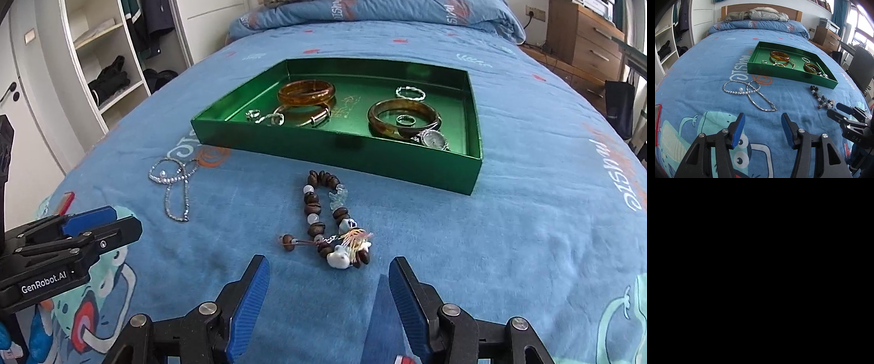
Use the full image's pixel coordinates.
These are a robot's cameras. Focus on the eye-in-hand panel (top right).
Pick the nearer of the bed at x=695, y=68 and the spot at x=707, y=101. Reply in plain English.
That would be the spot at x=707, y=101.
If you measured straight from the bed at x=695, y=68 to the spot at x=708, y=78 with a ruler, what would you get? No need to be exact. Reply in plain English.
Somewhere around 5 inches.
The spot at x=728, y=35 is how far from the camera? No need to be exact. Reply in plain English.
Its depth is about 22 inches.
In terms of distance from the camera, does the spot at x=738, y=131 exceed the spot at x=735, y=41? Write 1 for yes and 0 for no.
0
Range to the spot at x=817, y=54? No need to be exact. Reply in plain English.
Close to 18 inches.
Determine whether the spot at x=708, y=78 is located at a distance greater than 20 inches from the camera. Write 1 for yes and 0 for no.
0
